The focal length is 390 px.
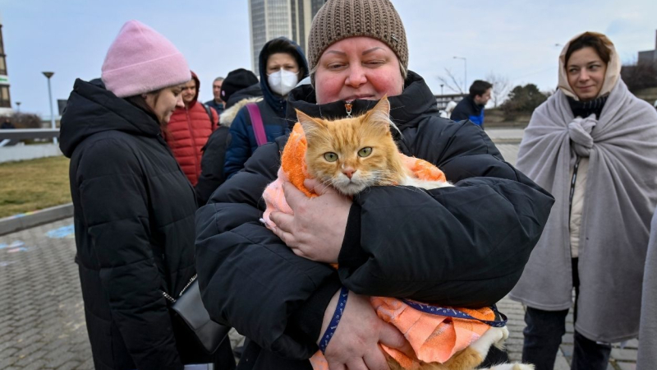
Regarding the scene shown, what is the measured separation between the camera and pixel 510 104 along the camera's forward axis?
47000 mm

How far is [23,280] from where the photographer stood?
21.4 feet

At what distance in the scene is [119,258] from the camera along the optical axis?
2.25 m

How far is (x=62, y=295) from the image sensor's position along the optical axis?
19.6 ft

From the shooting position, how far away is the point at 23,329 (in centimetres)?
499

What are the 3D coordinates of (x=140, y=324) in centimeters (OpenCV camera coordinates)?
(-111, 82, 229)

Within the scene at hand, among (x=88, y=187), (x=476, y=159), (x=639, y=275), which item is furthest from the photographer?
(x=639, y=275)

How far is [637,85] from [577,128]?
1677 inches

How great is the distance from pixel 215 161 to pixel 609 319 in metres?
3.92

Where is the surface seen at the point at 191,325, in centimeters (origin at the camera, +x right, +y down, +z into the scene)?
(-85, 87, 240)

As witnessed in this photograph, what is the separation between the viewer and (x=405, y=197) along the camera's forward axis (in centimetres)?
125

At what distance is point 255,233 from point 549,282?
297cm

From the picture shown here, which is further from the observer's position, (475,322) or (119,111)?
(119,111)

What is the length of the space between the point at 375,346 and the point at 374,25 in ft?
4.56

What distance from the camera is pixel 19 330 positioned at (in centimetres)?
495

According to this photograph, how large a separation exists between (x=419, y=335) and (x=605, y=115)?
10.5 feet

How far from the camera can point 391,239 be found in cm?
116

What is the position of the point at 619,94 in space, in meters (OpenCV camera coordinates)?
(2.56, -0.80, 3.41)

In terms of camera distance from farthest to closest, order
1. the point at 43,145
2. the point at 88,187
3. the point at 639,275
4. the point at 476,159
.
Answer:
the point at 43,145
the point at 639,275
the point at 88,187
the point at 476,159

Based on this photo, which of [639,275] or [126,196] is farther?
[639,275]

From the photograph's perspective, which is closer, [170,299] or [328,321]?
[328,321]

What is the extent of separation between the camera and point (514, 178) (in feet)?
4.79

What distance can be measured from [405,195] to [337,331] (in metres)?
0.49
